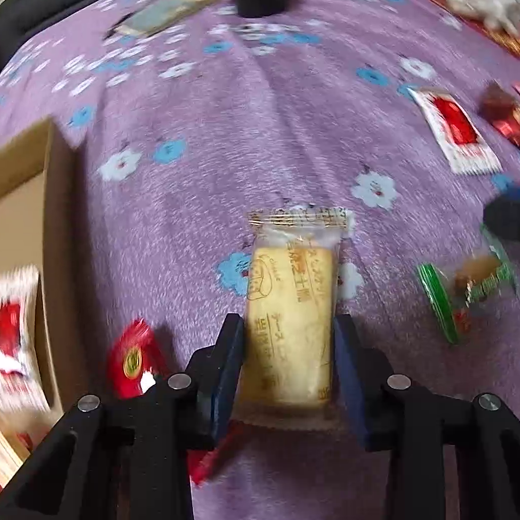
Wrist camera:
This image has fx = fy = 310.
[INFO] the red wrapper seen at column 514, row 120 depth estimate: 16.0 cm
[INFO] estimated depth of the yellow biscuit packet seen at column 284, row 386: 10.6 cm
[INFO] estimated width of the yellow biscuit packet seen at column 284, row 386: 3.4 cm
